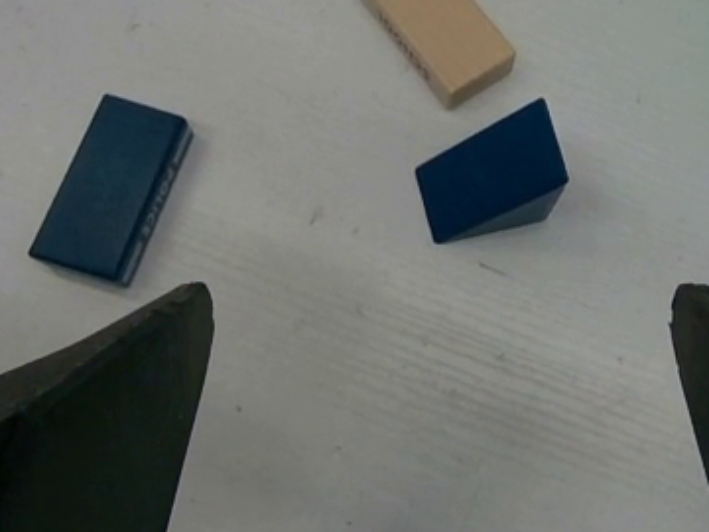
1. Which image direction, right or left, takes a centred tool toward the dark blue wedge?
Right.
2. If air were blown at the dark blue wedge from the photo's middle outward, which way would the dark blue wedge be pushed, right or left?
Right.
3. Where should a highlight box go to cover the flat blue block at pixel (x=111, y=188), right or left?
Left.
4. Nudging the flat blue block at pixel (x=111, y=188) so it sits further from the image's vertical centre line means moving it which way, right or left?
Left.
